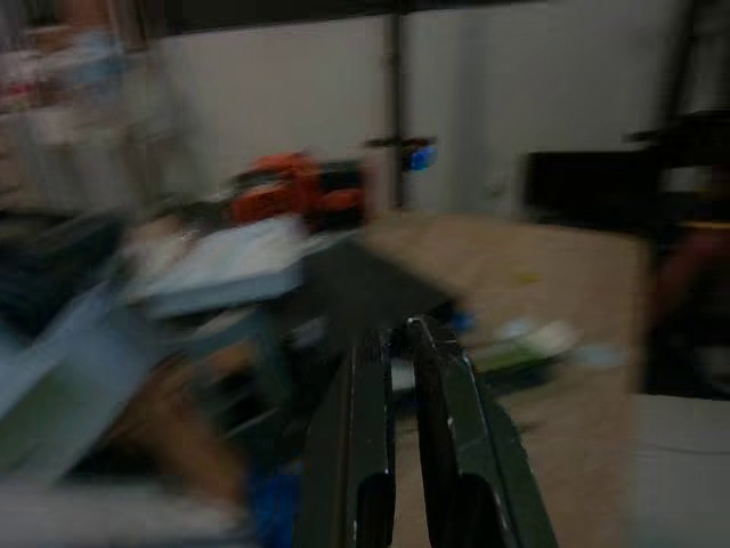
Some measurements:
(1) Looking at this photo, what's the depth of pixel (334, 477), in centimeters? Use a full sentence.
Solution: The camera sees pixel (334, 477) at a depth of 6.6 centimeters.
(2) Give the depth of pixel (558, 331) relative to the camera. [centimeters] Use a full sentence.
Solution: The estimated depth of pixel (558, 331) from the camera is 41.7 centimeters.
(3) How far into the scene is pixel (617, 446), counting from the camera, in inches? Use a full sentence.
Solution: The camera sees pixel (617, 446) at a depth of 11.8 inches.
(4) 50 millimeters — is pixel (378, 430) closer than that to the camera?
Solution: no
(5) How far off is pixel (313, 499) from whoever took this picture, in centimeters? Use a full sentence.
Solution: Pixel (313, 499) sits 6.3 centimeters from the camera.
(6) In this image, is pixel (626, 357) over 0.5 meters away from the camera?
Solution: no
